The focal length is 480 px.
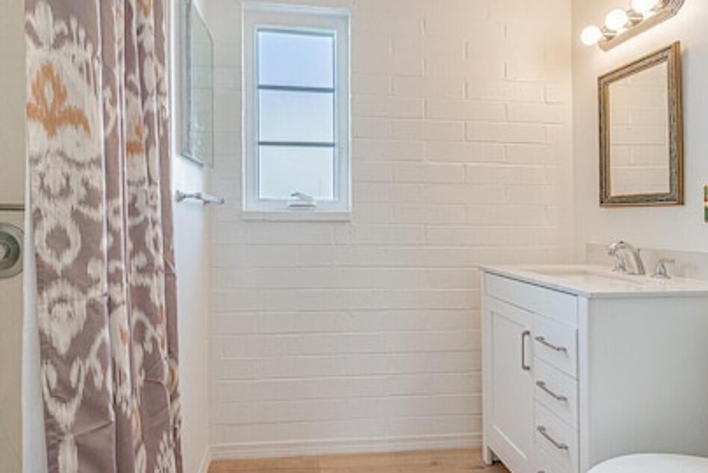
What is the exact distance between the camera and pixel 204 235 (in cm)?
204

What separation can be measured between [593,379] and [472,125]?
50.6 inches

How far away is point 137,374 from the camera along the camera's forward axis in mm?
1168

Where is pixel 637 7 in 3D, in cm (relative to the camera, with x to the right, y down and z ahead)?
(107, -87, 181)

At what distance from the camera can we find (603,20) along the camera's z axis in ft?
6.93

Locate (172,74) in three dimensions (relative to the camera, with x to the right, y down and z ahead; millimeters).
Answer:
(-611, -545, 1582)

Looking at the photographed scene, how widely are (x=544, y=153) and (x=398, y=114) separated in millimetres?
737

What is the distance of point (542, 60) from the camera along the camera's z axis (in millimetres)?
2310

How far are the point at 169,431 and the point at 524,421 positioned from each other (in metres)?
1.24

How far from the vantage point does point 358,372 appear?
7.35 feet

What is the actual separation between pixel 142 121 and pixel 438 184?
1.42 meters

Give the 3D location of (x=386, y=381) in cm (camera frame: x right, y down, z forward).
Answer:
(15, 68, 226)

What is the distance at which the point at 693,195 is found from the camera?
1681mm

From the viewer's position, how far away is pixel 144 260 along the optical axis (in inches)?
46.5

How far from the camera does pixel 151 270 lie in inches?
46.8

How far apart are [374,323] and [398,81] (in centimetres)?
113

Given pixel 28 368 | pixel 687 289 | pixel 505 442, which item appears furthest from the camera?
pixel 505 442

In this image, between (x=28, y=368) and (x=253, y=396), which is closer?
(x=28, y=368)

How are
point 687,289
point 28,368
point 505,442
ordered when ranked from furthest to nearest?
point 505,442
point 687,289
point 28,368

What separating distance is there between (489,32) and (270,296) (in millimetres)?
1613

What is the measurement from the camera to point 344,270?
7.28ft

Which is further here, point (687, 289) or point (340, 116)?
point (340, 116)
